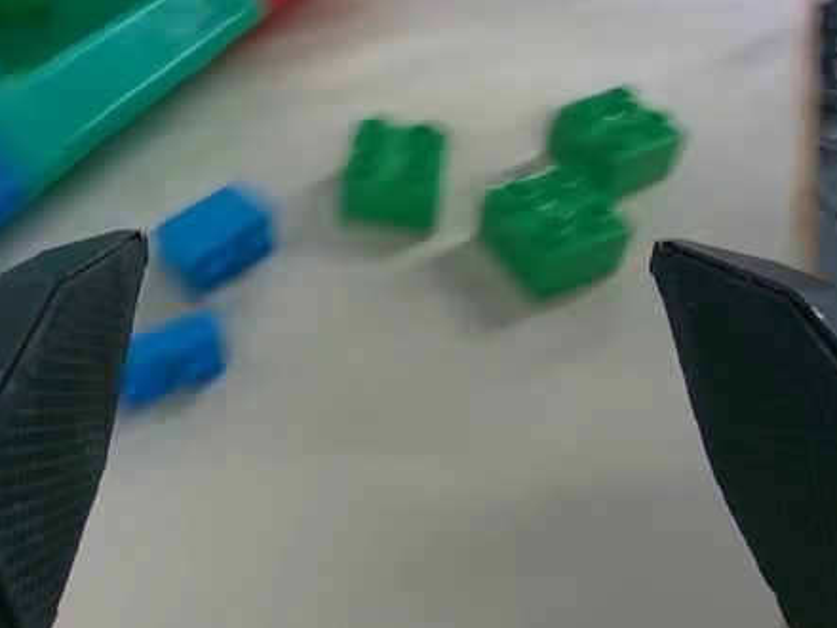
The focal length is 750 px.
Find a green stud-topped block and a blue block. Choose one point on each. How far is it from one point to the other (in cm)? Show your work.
Green stud-topped block: pixel (392, 172), depth ≈ 23.6 cm
Blue block: pixel (215, 238), depth ≈ 21.7 cm
Gap across the image ≈ 5.6 cm
Depth gap = 23.6 - 21.7 = 1.9 cm
Total distance = √(gap across the image² + depth gap²) = √(5.6² + 1.9²) = 5.9 cm
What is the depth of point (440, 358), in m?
0.203
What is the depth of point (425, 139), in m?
0.245
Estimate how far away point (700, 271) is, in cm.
9.1
